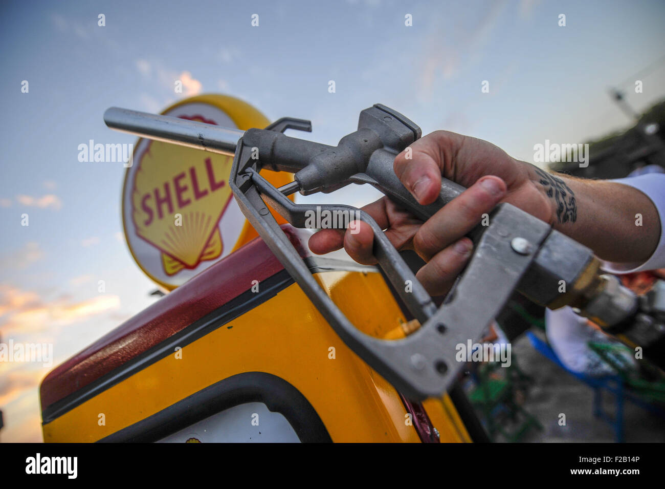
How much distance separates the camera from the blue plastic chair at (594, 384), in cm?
Depth: 187.8 cm.
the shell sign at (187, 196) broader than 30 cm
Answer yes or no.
yes
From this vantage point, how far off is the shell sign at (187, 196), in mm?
Estimated at 795 mm.
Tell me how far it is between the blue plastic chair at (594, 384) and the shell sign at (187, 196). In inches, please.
I get 77.2 in.
